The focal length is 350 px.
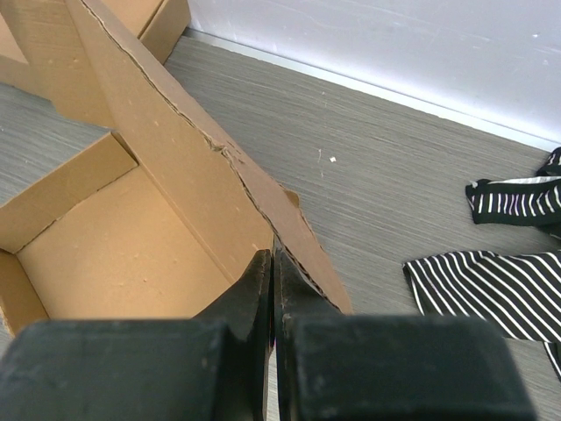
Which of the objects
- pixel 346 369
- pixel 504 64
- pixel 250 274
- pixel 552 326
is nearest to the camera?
pixel 346 369

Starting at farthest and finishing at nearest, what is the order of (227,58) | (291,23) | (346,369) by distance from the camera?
(227,58) → (291,23) → (346,369)

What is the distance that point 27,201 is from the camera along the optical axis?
353 mm

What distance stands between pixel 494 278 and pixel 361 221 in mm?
142

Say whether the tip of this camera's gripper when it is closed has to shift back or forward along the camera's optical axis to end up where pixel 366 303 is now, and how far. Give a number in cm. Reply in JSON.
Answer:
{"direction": "forward", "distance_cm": 21.7}

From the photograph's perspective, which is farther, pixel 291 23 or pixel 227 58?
pixel 227 58

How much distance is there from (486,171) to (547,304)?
161mm

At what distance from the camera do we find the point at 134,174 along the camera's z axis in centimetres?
41.1

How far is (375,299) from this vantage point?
1.205ft

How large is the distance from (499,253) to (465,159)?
0.381 ft

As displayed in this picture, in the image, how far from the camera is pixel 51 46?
251mm

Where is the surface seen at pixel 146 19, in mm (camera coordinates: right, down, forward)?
(-160, -241, 422)

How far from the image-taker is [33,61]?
0.264 meters

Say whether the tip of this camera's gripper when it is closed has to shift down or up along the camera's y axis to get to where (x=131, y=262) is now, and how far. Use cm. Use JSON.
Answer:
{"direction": "down", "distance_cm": 3.5}

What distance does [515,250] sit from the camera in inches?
14.78

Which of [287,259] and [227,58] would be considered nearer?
[287,259]

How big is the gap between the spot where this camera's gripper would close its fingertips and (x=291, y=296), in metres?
0.058

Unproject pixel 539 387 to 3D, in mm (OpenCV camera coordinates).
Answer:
(259, 169, 334)

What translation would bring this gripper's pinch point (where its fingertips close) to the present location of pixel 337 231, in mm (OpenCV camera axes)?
(72, 2, 242)

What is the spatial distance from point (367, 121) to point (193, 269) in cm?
27.8

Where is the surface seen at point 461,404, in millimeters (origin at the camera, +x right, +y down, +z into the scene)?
(16, 17, 30)

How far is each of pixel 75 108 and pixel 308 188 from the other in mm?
249

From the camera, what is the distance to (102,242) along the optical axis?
38.6cm

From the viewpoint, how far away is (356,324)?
34 mm

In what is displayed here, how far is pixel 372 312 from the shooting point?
0.363 meters

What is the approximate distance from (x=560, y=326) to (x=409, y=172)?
208 mm

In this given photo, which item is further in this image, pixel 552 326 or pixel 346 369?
pixel 552 326
